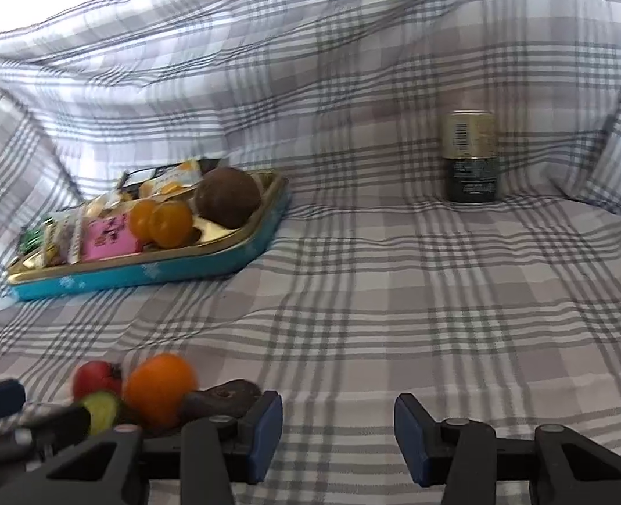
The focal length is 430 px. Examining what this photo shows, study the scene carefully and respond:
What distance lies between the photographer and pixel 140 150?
538mm

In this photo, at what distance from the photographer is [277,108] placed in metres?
0.488

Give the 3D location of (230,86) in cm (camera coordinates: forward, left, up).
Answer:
(44.7, 8.9, 18.2)

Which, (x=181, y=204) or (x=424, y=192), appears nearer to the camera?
(x=181, y=204)

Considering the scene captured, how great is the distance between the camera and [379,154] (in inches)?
18.81

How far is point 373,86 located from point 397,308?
0.277 m

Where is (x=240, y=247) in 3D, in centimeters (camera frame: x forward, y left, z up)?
(34.4, 5.6, 0.4)

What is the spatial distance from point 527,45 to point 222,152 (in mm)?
374

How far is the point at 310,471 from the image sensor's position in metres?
0.180

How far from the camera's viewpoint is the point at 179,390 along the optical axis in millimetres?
210

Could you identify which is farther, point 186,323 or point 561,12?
point 561,12

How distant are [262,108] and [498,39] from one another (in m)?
0.269

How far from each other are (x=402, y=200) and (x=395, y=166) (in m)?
0.048

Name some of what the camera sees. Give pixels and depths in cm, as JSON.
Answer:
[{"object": "pink packet", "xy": [111, 236], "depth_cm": 38.2}, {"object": "round brown fruit", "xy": [228, 197], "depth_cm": 37.7}]

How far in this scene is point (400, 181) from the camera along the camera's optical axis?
1.574 ft

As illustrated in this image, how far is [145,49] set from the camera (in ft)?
1.636

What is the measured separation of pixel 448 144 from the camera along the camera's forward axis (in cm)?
41.7

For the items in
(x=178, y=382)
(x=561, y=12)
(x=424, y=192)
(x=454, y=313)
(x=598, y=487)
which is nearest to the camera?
(x=598, y=487)
